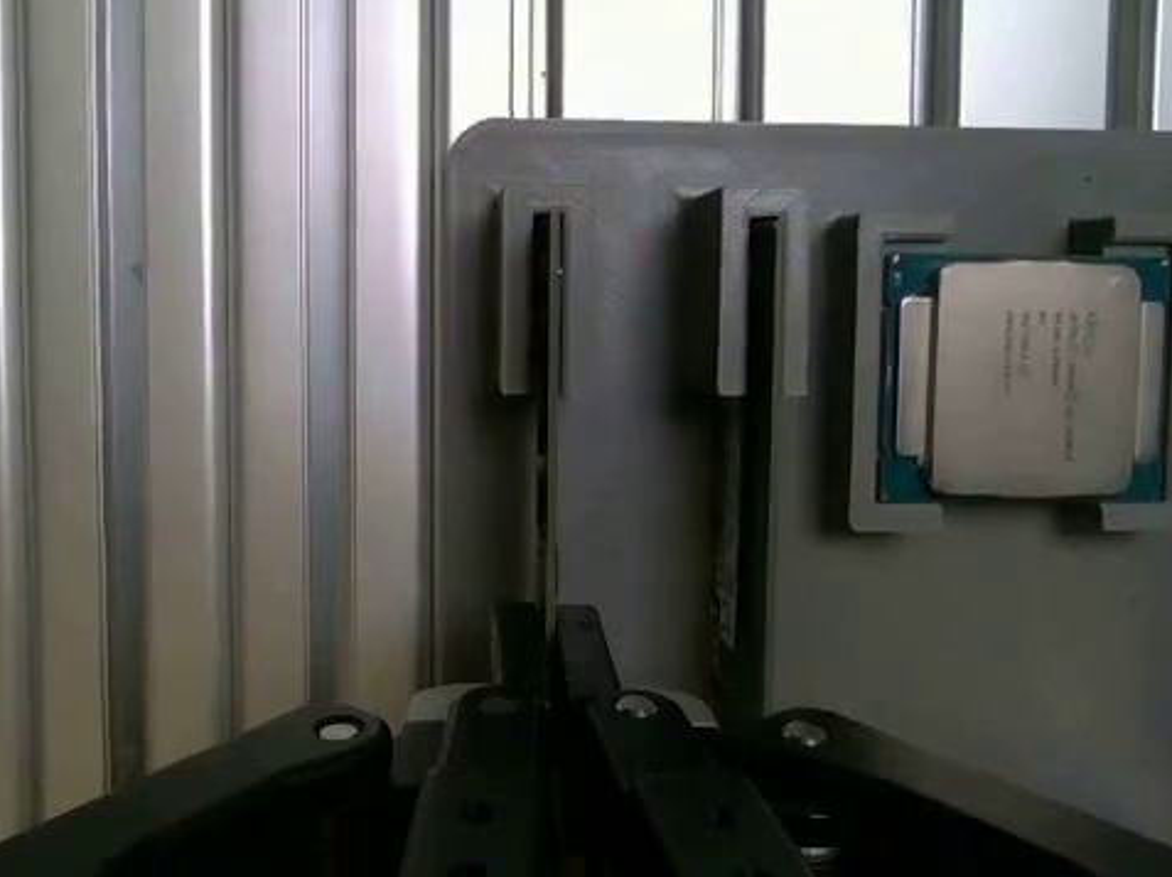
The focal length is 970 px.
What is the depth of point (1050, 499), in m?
0.18
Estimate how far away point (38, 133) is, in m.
0.19
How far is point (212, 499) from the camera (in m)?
0.19
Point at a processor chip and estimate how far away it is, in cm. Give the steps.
Pixel: (1038, 335)
Endpoints: (1031, 497), (1039, 262)
Apparent size = √((1039 - 1031)² + (497 - 262)²) = 235 px
True size ≈ 4.2 cm
Distance = focal length · true size / apparent size = 970 · 4.2 / 235 = 17.3 cm
